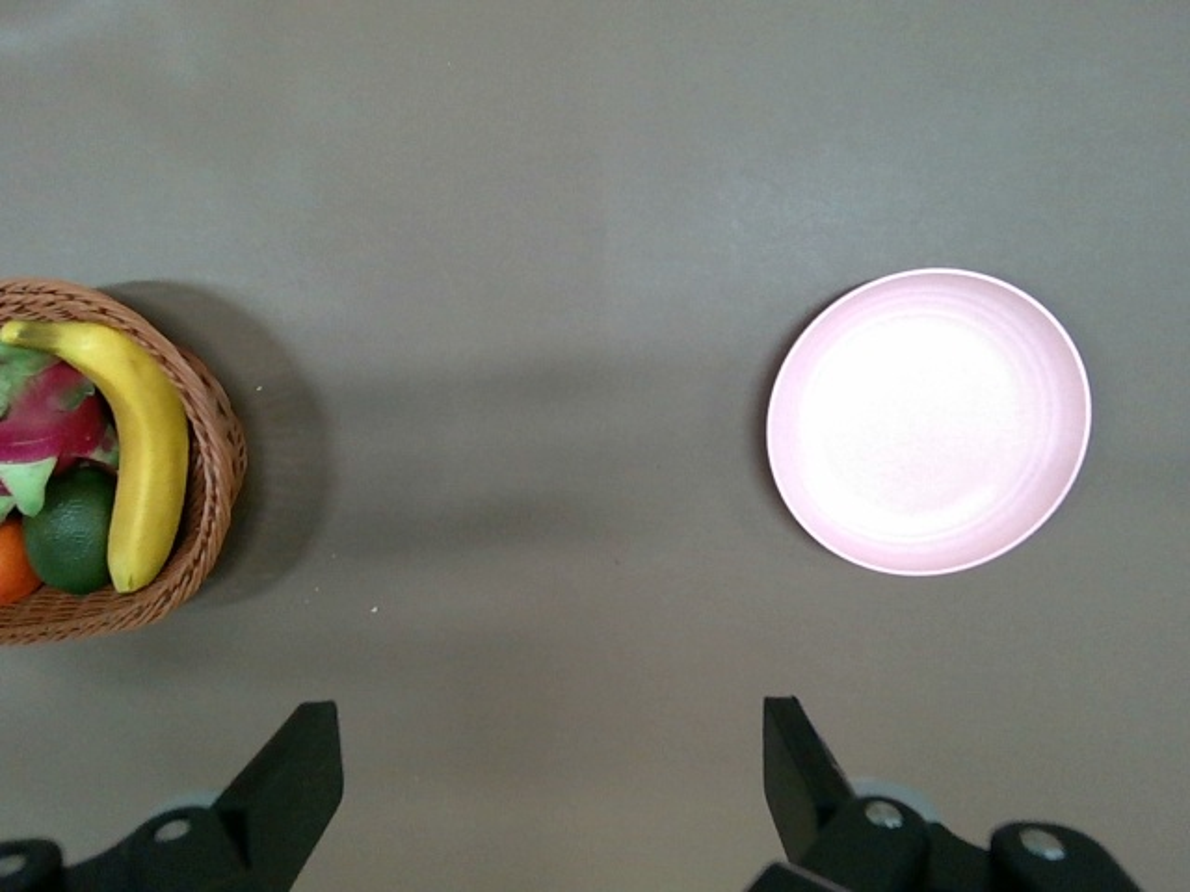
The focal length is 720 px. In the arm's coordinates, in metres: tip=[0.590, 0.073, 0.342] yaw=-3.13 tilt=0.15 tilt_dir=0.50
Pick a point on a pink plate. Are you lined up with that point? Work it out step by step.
Pink plate: at (926, 420)
Going straight down, the gripper lands at: (644, 442)
Gap right in the picture ≈ 0.186 m
Gap up in the picture ≈ 0.017 m
Picture right, in the arm's axes = (cos(yaw), sin(yaw)) = (cos(-3.13), sin(-3.13)) = (-1.000, -0.012)
Picture up, in the arm's axes = (-sin(yaw), cos(yaw)) = (0.012, -1.000)
Move = gap right × picture right + gap up × picture up = 0.186 × (-1.000, -0.012) + 0.017 × (0.012, -1.000) = (-0.186, -0.019) m
Target = tip + move = (0.590, 0.073) + (-0.186, -0.019) = (0.404, 0.054) m
Length of the move = √((-0.186)² + (-0.019)²) = 0.187 m
Lined up (within 0.02 m)? 0.187 ≥ 0.02, so no
